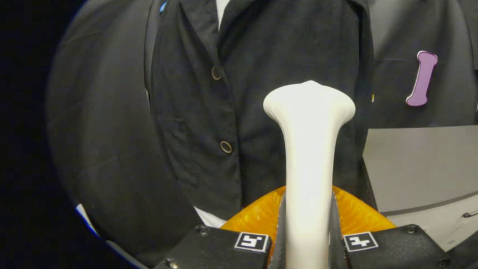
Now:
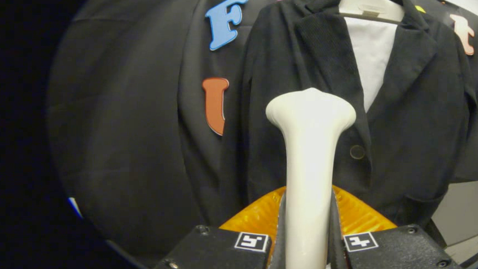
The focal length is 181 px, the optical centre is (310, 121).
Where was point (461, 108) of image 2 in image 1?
[338, 15]
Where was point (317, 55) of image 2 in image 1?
[188, 13]
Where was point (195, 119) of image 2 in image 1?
hidden
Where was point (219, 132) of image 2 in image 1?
hidden
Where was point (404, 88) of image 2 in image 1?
[245, 10]
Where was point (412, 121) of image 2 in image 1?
[265, 37]
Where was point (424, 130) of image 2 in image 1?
[282, 43]
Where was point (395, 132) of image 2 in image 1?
[248, 51]
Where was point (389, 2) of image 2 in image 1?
out of view
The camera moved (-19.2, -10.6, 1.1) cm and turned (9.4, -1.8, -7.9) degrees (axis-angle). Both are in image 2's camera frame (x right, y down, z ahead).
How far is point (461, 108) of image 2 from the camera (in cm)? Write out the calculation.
Match in image 1: (338, 15)
Lens distortion: too large to triangulate
Depth: about 23.2 cm
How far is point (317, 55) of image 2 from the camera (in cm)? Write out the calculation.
Match in image 1: (188, 13)
Lens distortion: too large to triangulate
Depth: about 24.2 cm
